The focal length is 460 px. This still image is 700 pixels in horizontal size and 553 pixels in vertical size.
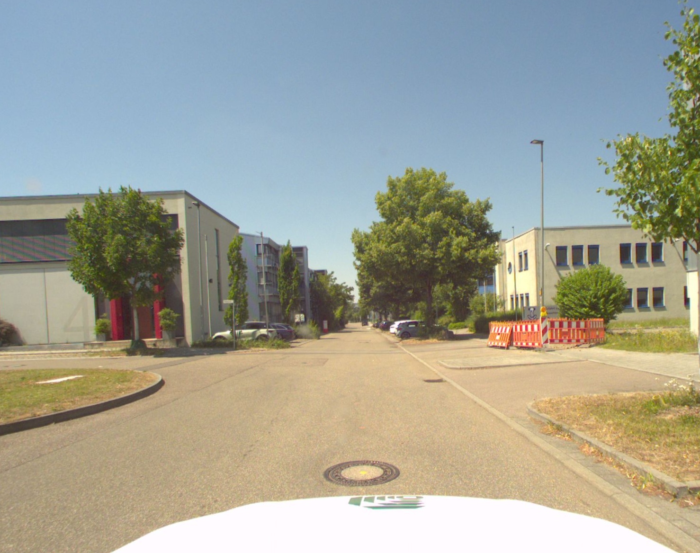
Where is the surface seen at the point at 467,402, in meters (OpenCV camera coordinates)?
(2.23, 2.35, 8.34)

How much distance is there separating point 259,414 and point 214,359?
14.7m

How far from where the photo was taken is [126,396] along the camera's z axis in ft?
30.1

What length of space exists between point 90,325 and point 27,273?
4874 mm

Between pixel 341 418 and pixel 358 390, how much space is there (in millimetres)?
3045

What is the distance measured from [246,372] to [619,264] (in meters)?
30.9

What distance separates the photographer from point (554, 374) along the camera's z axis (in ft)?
35.8

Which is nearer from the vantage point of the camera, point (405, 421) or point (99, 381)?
point (405, 421)

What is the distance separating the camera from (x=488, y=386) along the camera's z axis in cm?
990

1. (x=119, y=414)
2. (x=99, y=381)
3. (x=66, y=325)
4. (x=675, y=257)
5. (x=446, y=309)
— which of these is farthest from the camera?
(x=446, y=309)

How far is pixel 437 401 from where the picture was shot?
8485 millimetres

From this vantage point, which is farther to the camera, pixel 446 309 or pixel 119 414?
pixel 446 309

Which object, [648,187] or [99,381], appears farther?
[99,381]

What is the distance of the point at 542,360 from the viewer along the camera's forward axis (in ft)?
45.5

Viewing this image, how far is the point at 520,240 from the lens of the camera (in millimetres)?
37538

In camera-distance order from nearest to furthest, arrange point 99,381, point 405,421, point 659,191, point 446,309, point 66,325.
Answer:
point 659,191, point 405,421, point 99,381, point 66,325, point 446,309

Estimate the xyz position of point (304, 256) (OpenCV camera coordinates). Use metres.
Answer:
(-6.07, -2.56, 65.16)

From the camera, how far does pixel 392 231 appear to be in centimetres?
2973

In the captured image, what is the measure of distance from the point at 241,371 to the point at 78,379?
15.1ft

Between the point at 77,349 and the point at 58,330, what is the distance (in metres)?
2.61

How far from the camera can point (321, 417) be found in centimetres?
747

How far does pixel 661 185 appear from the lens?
18.4ft

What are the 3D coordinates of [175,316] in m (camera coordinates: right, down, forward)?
(-10.47, 2.45, 28.48)
